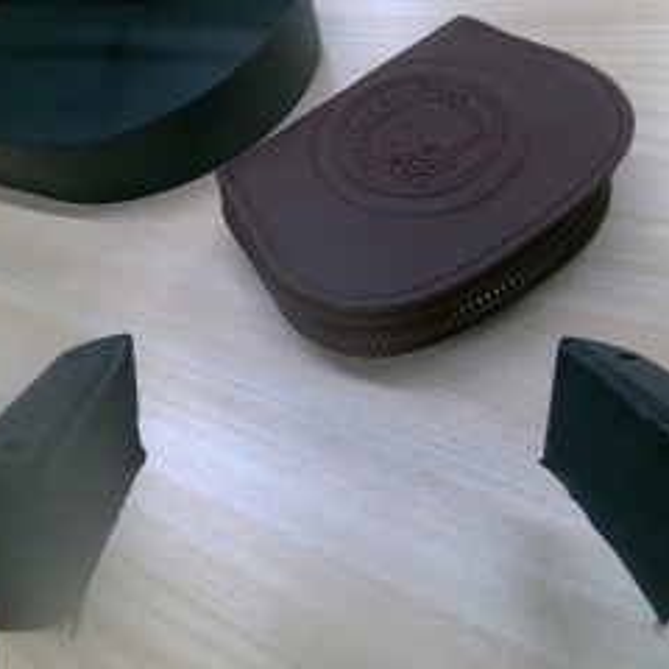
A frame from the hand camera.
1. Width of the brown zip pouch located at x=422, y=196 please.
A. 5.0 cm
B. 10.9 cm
B.
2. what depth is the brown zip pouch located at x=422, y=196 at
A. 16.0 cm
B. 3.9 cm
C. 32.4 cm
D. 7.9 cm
A.
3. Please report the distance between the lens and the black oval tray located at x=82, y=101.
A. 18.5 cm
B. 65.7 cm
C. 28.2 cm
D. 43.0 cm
C.
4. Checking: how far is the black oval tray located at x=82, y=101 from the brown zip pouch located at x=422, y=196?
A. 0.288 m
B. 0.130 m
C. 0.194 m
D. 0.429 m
C.
